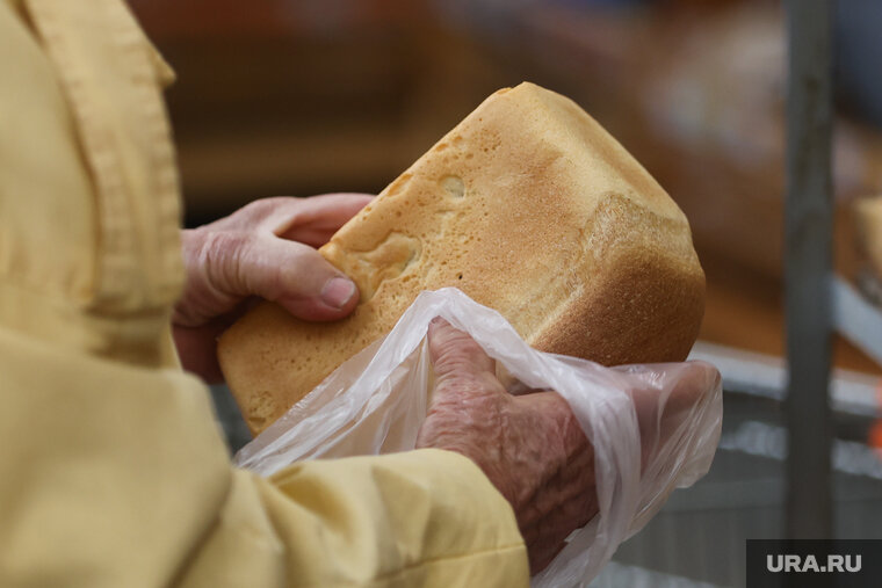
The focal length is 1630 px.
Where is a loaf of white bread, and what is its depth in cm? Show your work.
Pixel: (500, 251)
Endpoints: (222, 338), (674, 205)
Span in pixels = sqrt((674 - 222)^2 + (338 - 205)^2) = 471 px
Physical span ≈ 20.0 cm
Distance from the camera = focal length * physical span / span in pixels = 1630 * 20.0 / 471 = 69.2 cm
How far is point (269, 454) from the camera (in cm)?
67.3
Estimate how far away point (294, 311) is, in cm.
70.6
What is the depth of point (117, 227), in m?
0.483
